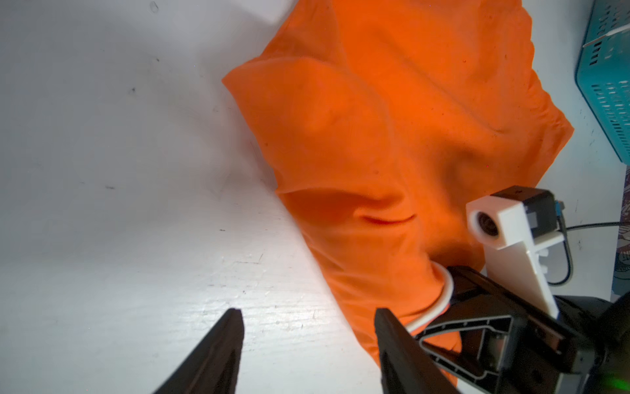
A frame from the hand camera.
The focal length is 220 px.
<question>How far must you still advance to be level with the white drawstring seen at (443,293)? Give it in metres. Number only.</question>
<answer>0.046</answer>
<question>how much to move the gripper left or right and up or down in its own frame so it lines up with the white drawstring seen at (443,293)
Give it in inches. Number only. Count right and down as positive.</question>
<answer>(3.6, 1.6)</answer>
